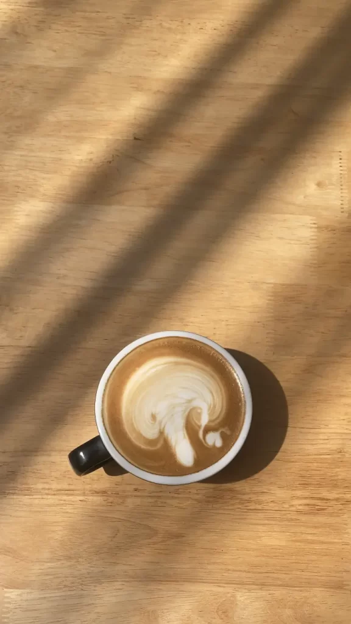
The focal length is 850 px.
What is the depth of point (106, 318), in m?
0.587
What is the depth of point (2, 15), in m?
0.632
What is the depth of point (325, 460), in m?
0.569
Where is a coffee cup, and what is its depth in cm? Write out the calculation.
Pixel: (169, 410)
Opposite edges: (70, 462), (242, 371)
Apparent size = sqrt((242 - 70)^2 + (462 - 371)^2) = 195 px
Real size: about 12.5 cm
Depth = focal length * real size / apparent size = 850 * 12.5 / 195 = 54.5 cm
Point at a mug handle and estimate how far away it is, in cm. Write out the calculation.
Pixel: (89, 457)
Opposite edges: (72, 467), (105, 446)
Apparent size = sqrt((105 - 72)^2 + (467 - 446)^2) = 39 px
Real size: about 2.5 cm
Depth = focal length * real size / apparent size = 850 * 2.5 / 39 = 54.5 cm
